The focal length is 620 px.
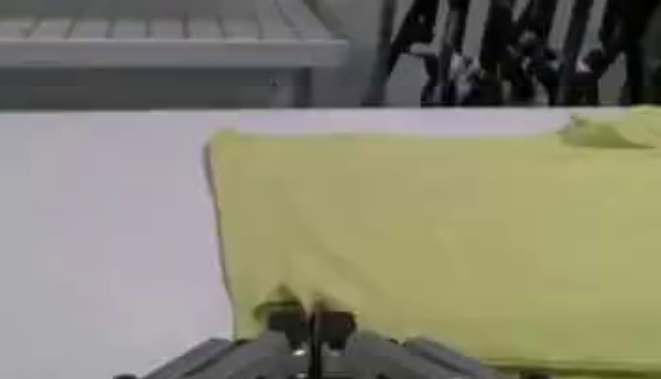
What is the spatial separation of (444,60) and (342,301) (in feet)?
2.939

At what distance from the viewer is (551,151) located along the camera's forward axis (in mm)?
465

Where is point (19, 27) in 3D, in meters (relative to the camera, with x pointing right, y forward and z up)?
(-0.469, 0.886, 0.245)

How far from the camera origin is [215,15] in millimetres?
1020

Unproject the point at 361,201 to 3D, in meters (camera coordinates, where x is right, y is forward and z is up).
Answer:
(0.017, 0.368, -0.007)

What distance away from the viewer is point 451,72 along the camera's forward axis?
1.110 m

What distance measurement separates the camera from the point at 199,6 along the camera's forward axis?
1.077 m

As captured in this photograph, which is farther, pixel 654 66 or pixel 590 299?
pixel 654 66

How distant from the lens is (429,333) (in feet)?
0.879

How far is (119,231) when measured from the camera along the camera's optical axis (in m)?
0.316

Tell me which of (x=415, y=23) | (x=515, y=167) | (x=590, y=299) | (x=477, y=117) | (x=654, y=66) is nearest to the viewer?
(x=590, y=299)

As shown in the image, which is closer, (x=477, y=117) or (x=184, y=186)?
(x=184, y=186)

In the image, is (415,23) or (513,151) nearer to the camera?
(513,151)

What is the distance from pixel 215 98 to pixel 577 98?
2.372ft

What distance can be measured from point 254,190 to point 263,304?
106mm

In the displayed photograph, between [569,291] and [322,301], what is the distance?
0.396 ft

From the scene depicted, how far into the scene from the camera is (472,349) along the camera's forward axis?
0.859 feet

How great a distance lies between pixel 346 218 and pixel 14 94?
105.1cm

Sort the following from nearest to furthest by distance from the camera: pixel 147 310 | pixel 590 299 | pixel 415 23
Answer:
pixel 147 310 → pixel 590 299 → pixel 415 23

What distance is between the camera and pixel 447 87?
3.689ft

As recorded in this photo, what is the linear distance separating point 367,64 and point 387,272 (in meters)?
0.616

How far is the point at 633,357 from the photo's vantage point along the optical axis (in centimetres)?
26.8

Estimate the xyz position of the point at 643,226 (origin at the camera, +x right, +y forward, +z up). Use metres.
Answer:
(0.178, 0.374, -0.021)
